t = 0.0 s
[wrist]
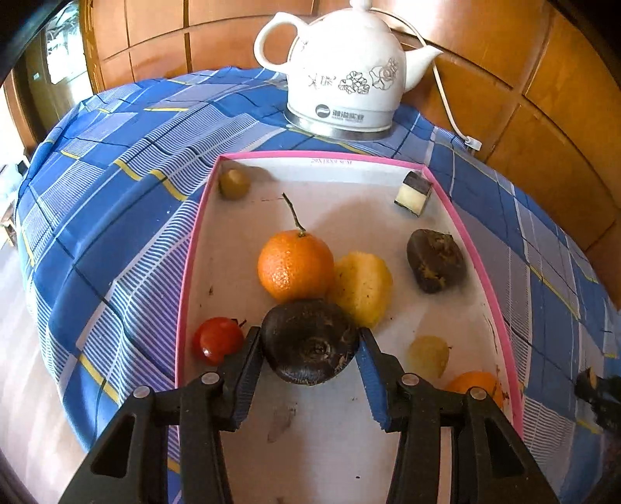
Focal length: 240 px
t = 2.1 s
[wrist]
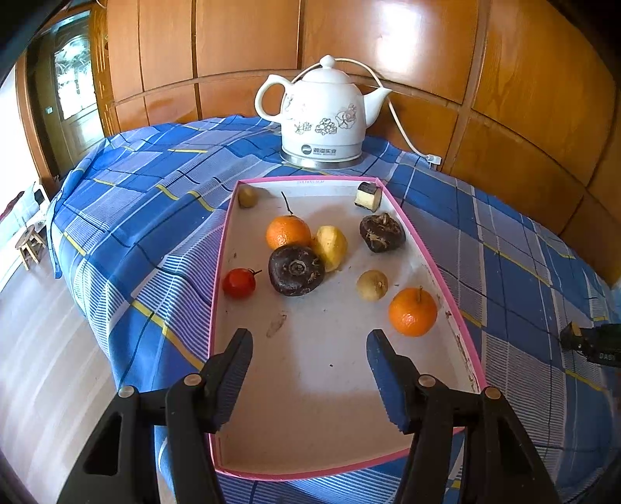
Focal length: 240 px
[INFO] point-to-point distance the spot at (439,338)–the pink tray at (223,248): 8.2 in
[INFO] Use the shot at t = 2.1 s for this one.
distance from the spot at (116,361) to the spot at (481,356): 13.3 in
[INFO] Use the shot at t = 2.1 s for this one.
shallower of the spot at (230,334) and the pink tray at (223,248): the spot at (230,334)
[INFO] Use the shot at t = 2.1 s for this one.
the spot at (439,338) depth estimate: 7.1 in
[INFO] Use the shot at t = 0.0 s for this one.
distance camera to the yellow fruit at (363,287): 4.7 in
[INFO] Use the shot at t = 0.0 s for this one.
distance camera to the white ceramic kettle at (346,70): 7.1 in
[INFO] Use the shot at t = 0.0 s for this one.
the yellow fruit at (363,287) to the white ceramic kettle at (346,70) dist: 8.9 in
